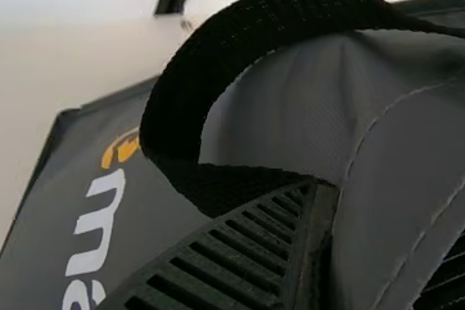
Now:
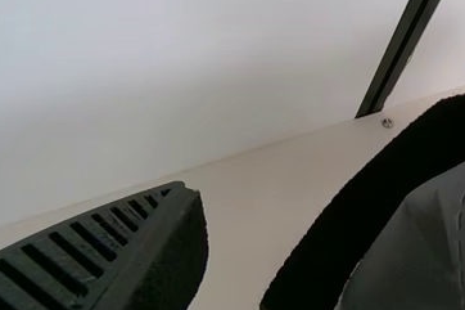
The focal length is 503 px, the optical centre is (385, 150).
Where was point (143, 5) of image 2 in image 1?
out of view
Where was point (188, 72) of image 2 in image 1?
out of view
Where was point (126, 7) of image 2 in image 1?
out of view
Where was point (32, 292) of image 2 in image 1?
on the gripper
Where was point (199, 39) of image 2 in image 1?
out of view
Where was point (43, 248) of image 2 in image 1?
on the gripper
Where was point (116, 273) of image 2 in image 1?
on the gripper
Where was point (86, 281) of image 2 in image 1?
on the gripper
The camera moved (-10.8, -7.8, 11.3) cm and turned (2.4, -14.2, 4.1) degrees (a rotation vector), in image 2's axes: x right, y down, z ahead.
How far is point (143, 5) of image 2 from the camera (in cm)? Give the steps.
In image 1: out of view, so can't triangulate
Estimated depth ≈ 31.0 cm
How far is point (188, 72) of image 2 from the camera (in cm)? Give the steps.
In image 1: out of view, so can't triangulate
Estimated depth ≈ 38.1 cm
